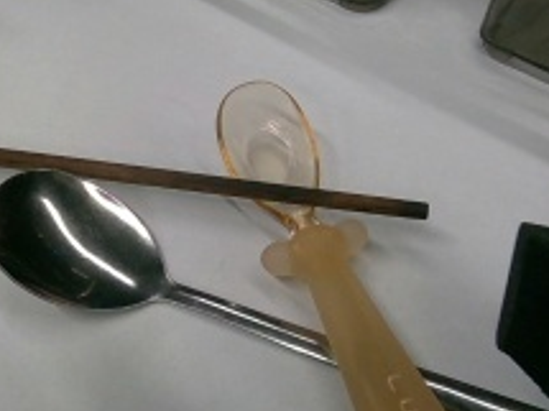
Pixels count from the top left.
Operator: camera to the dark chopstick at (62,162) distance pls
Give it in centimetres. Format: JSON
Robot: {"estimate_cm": 15.8}
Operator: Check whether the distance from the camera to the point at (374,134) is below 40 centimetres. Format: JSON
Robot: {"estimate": true}
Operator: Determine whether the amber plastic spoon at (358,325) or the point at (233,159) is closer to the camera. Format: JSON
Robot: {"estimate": "amber plastic spoon at (358,325)"}
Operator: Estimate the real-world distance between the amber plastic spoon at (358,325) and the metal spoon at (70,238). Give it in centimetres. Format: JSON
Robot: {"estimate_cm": 7.3}
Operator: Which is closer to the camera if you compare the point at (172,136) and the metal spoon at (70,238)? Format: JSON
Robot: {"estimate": "metal spoon at (70,238)"}
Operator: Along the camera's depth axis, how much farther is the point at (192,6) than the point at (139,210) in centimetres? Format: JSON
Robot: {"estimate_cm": 6.3}
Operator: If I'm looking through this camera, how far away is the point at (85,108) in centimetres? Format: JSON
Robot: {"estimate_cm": 18.6}
